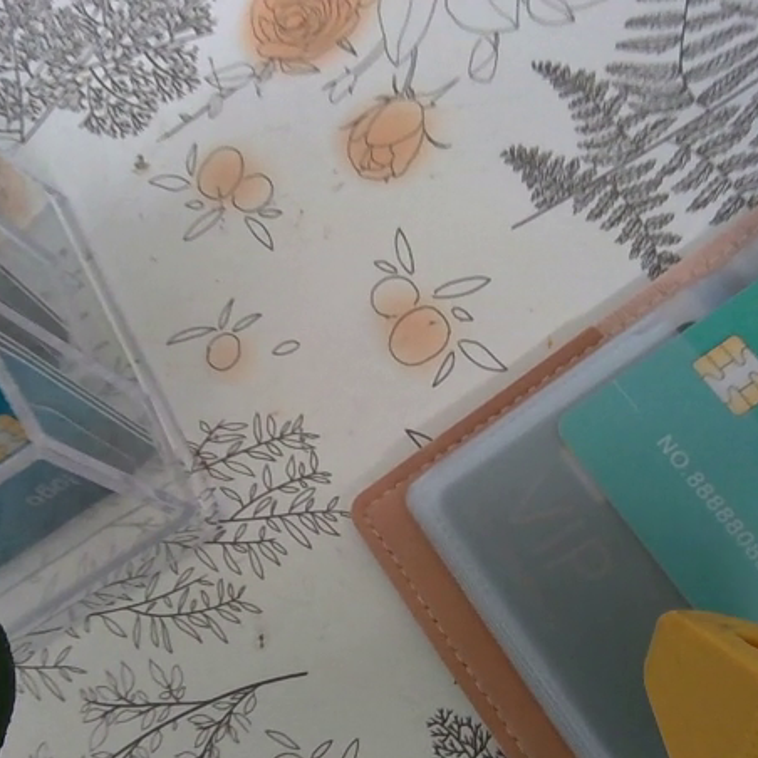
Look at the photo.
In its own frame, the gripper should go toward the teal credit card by 0.063 m right and 0.020 m up.
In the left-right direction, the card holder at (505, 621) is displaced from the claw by 0.032 m right.
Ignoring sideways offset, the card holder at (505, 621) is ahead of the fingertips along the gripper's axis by 0.019 m.
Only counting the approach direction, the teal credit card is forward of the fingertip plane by 0.024 m.
